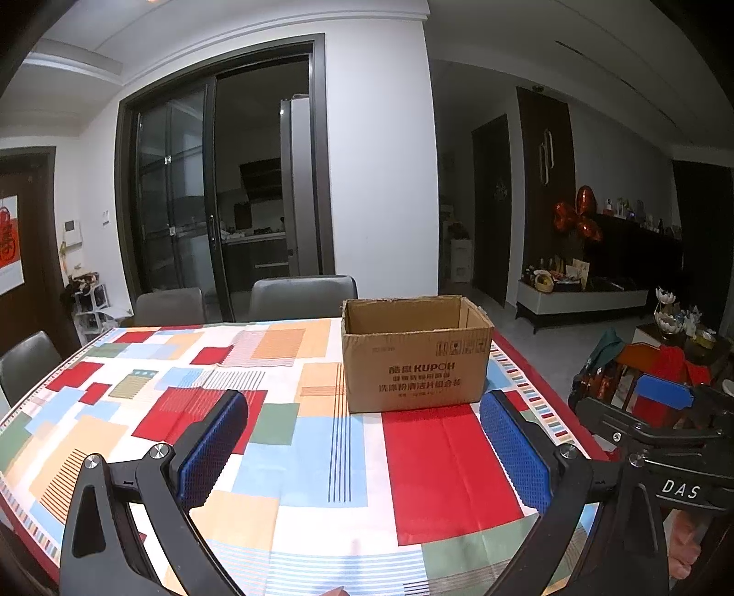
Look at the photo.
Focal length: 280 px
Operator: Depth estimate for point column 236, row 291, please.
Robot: Point column 236, row 291 sits about 355.6 cm away.
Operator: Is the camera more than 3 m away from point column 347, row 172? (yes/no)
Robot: No
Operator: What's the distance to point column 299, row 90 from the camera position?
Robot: I'd estimate 251.4 cm.
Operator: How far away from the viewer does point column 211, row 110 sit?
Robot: The depth is 125.7 cm.
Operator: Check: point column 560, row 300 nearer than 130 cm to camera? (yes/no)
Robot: No
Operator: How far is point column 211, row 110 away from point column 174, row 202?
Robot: Around 66.5 cm, point to point.
